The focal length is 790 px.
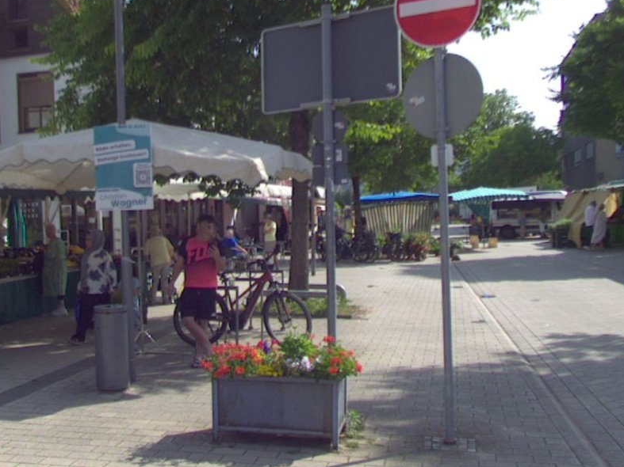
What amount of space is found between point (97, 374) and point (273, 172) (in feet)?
9.18

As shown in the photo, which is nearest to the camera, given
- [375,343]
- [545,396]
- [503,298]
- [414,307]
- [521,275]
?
[545,396]

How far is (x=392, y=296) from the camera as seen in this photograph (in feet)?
54.6

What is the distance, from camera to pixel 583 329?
38.4ft

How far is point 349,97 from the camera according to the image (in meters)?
9.30

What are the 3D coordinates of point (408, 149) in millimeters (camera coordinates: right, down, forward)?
(3525, -3042, 30522)

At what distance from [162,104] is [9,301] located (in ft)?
13.1

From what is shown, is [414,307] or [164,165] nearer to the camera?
[164,165]

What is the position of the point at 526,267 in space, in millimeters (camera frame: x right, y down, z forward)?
(6351, 996, 24789)

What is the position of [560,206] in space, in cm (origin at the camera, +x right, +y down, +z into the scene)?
(1223, -129, 4174)

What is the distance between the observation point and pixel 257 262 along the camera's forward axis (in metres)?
10.3

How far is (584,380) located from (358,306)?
6.87m

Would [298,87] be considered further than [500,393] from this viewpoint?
Yes

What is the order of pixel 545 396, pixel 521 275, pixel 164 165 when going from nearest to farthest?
pixel 545 396
pixel 164 165
pixel 521 275

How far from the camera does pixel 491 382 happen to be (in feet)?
25.9

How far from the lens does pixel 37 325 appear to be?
1240cm

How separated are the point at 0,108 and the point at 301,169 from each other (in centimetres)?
1571

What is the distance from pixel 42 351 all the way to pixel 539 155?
210 feet

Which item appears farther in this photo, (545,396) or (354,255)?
(354,255)

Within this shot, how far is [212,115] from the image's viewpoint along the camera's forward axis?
1313cm

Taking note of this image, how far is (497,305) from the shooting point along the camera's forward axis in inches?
597

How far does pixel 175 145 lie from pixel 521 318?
7.25 m

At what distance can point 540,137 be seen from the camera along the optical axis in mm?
70590
